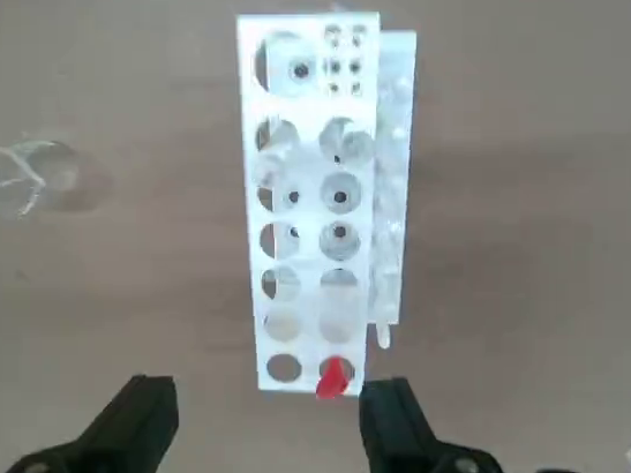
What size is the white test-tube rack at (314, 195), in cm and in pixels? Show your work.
Real size ≈ 19.9 cm
Opposite edges: (326, 13), (326, 366)
Apparent size = 366 − 13 = 353 px
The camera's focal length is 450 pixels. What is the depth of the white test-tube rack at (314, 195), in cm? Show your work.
Distance = focal length × real size / apparent size = 450 × 19.9 / 353 = 25.4 cm
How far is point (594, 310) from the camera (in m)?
0.36
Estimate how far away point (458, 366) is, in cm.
38.6
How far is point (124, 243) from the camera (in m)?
0.37
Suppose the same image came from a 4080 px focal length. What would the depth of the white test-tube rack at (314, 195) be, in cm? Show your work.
Distance = focal length × real size / apparent size = 4080 × 19.9 / 353 = 230.0 cm
